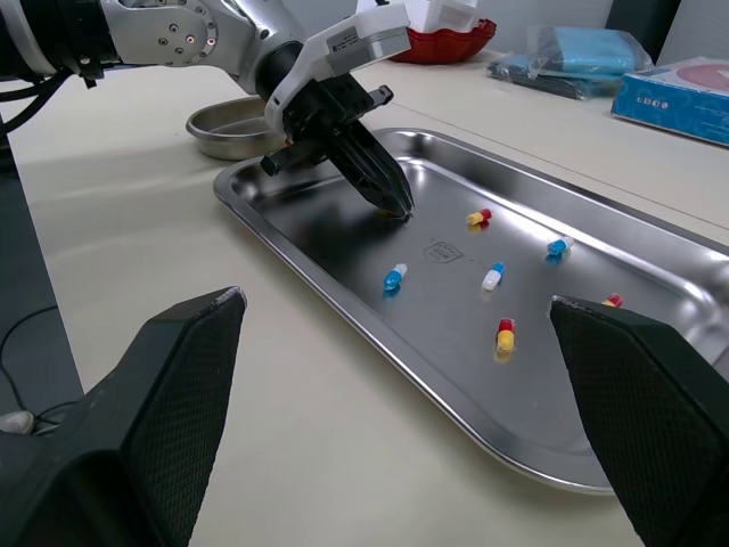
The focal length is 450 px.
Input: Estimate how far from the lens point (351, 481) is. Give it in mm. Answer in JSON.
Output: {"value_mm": 159}
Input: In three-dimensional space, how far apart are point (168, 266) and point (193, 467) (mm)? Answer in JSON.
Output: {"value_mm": 217}
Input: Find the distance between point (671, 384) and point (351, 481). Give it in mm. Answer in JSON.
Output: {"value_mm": 122}
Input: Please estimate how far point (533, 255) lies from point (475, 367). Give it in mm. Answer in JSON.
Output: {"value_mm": 109}
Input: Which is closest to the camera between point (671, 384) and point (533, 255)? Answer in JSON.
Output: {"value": "point (671, 384)"}
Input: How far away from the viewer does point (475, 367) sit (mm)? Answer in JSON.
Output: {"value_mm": 204}
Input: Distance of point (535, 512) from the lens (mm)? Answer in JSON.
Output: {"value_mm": 149}
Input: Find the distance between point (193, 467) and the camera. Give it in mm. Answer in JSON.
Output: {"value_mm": 70}
